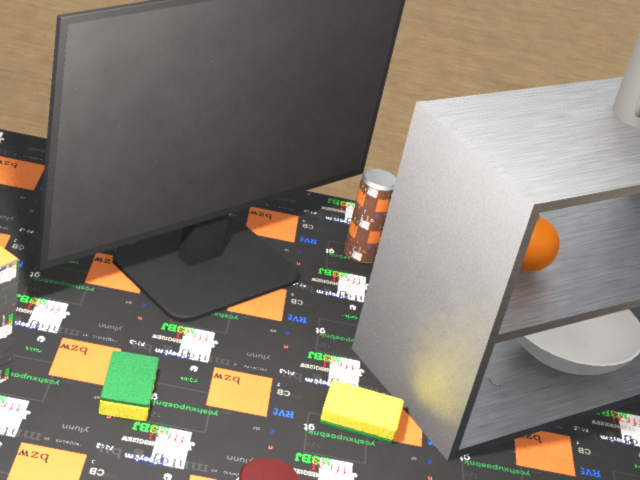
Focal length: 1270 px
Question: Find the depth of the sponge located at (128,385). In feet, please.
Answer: ~4.9 feet

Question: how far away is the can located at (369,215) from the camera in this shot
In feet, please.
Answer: ~5.9 feet

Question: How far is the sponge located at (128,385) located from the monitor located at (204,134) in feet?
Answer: ~1.1 feet

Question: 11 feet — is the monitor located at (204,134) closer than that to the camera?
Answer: yes

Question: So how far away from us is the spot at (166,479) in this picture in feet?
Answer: ~4.6 feet

